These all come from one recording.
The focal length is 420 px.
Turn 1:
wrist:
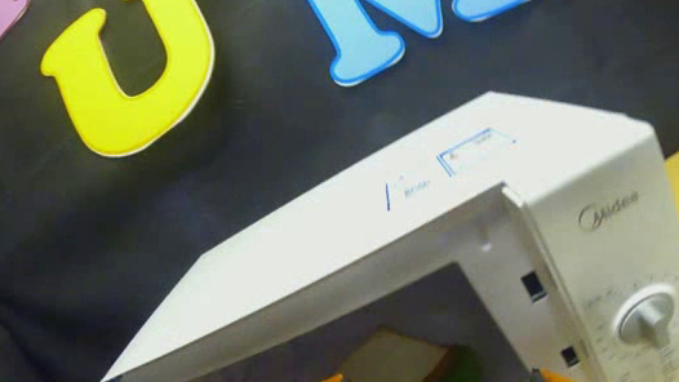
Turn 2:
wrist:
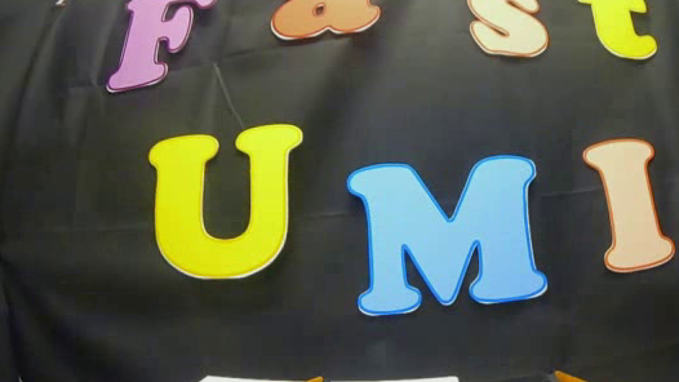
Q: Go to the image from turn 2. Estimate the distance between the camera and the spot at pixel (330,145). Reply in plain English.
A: Looks like 0.762 meters.
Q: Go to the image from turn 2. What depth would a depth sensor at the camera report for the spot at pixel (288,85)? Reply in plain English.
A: Close to 0.775 meters.
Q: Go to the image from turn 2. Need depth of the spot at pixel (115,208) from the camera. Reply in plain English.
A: Roughly 0.750 meters.
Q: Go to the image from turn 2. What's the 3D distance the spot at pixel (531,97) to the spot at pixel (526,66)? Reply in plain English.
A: My estimate is 0.083 meters.
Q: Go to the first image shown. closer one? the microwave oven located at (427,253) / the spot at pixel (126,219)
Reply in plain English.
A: The closer one is the microwave oven located at (427,253).
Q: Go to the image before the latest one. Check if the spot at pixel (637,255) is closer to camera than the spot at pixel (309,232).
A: yes
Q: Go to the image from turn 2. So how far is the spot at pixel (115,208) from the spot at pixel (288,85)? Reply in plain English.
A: It comes to 0.441 meters.
